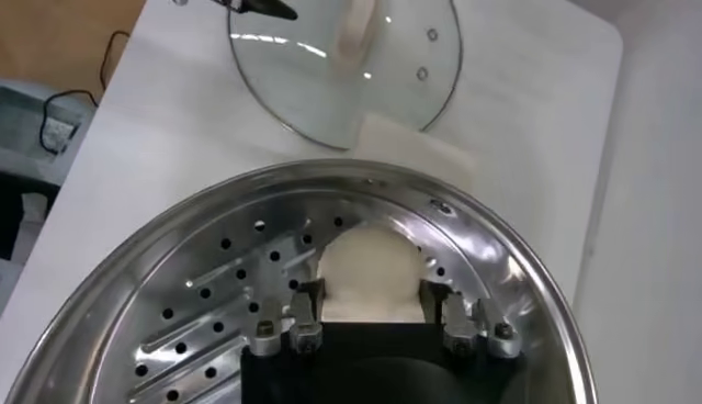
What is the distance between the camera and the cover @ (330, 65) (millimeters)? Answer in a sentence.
The range from the camera to the cover @ (330, 65) is 417 mm.
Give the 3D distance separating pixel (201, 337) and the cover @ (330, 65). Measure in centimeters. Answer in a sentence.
A string stretched from pixel (201, 337) to the cover @ (330, 65) would measure 31.9 cm.
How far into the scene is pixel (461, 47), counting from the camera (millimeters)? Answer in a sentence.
The range from the camera to pixel (461, 47) is 454 mm.
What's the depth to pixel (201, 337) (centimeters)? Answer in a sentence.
Seen from the camera, pixel (201, 337) lies at a depth of 22.5 cm.
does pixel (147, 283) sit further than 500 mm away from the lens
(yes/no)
No
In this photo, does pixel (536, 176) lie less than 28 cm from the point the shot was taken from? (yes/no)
No
